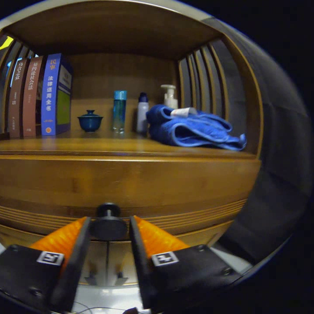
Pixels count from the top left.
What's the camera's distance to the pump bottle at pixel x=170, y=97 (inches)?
15.9 inches
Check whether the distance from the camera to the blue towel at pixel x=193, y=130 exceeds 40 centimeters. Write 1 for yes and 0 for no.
0
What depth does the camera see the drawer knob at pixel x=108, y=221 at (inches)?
4.5 inches
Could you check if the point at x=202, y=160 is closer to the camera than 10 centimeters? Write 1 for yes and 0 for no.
0
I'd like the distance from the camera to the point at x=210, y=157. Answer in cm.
18.0 centimeters
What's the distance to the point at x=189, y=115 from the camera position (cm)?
23.3 centimeters
